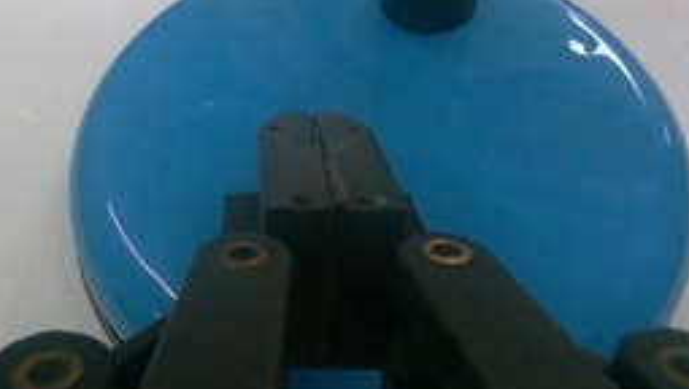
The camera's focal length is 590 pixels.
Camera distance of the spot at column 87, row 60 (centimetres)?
Close to 17.2 cm.
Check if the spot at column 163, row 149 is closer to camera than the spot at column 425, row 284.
no
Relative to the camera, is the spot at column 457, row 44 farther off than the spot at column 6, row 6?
no
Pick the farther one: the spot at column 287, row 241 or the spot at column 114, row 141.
It would be the spot at column 114, row 141.
